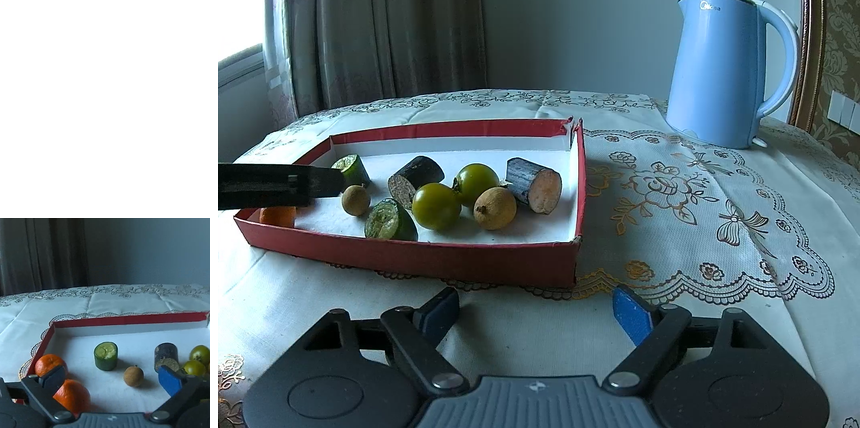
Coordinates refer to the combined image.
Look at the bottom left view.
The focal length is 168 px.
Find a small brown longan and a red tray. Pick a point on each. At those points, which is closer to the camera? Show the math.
Small brown longan: at (133, 376), depth ≈ 19.0 cm
Red tray: at (128, 320), depth ≈ 30.0 cm
Depths: 19.0 < 30.0
Closer to the camera: small brown longan
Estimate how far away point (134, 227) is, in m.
0.98
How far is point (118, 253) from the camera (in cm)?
110.2
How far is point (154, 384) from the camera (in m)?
0.20
